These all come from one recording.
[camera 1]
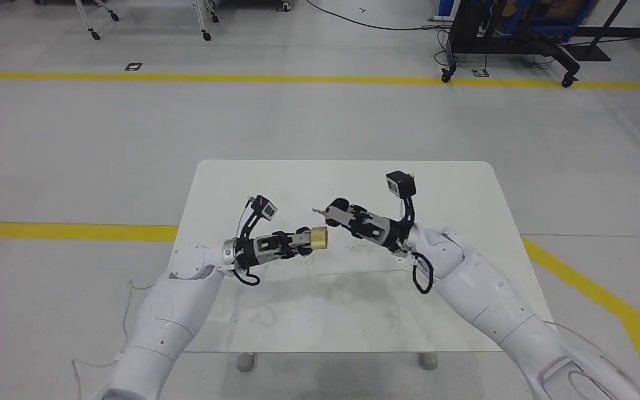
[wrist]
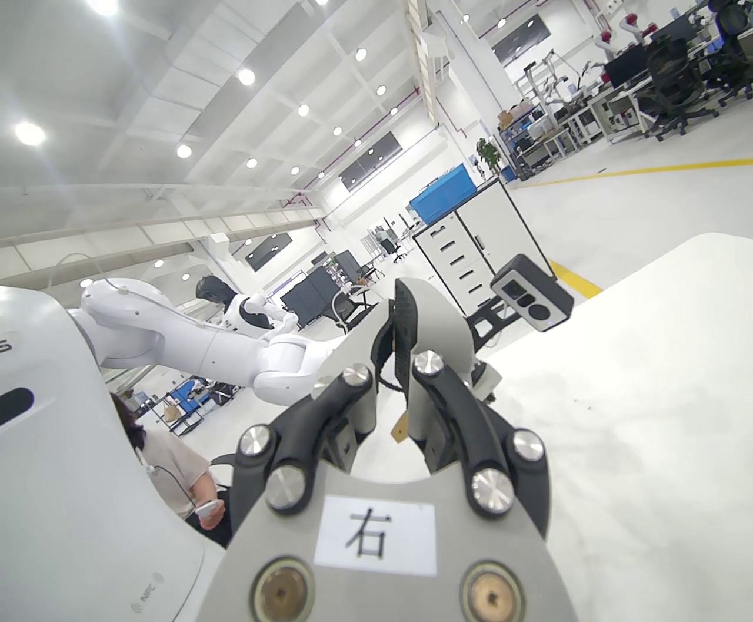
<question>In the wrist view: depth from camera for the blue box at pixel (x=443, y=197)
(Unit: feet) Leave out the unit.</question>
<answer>6.1</answer>
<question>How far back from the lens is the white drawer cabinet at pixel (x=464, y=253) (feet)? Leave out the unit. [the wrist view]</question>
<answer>7.0</answer>
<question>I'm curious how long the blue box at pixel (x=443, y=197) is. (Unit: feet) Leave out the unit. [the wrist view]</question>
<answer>1.3</answer>
